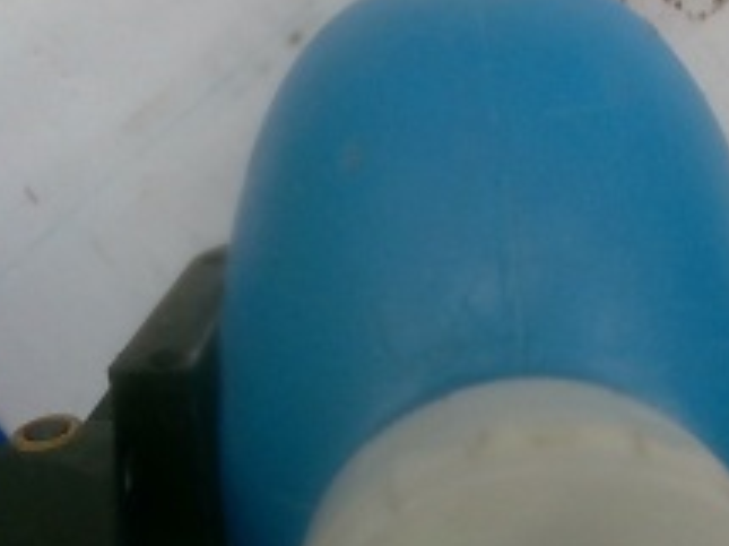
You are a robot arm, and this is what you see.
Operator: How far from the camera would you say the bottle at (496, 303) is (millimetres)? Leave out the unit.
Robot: 69
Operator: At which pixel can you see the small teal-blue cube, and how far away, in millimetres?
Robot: no small teal-blue cube visible
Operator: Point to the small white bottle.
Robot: no small white bottle in view
